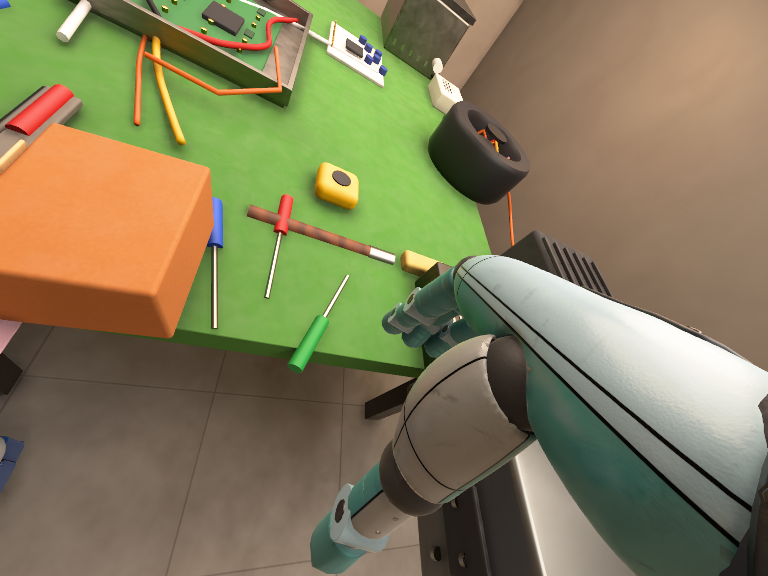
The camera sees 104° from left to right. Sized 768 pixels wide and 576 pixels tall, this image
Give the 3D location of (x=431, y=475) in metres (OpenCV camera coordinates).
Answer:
(0.015, 0.057, 0.092)

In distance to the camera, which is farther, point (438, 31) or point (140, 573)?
point (438, 31)

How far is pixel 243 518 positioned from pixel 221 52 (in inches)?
52.53

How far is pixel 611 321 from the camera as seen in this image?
0.223 ft

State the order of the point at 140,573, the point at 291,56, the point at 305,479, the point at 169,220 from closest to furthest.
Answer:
the point at 169,220 → the point at 140,573 → the point at 291,56 → the point at 305,479

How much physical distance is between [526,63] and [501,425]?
2967 mm

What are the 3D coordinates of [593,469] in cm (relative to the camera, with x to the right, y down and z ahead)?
(3.8, 3.3, 5.5)

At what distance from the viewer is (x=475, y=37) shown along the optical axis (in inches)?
105.80

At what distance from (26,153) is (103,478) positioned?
36.93 inches

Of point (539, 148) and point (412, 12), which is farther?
point (539, 148)

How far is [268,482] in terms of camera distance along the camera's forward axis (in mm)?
1038

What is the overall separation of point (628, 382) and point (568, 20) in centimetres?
289.9

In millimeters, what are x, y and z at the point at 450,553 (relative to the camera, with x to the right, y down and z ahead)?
(89, 354, 403)

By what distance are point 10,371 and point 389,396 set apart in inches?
44.11

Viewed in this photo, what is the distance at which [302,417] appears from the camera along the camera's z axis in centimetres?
119.7

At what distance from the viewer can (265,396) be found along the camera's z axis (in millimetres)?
1168

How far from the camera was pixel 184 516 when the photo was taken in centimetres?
89.5

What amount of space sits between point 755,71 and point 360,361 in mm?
1800

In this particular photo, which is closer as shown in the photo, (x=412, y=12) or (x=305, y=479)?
(x=305, y=479)

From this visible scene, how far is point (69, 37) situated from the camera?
0.599 m

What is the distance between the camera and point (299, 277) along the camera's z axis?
60.8 cm

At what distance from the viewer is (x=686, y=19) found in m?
1.378

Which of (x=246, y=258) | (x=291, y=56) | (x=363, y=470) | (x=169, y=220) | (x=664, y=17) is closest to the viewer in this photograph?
(x=169, y=220)
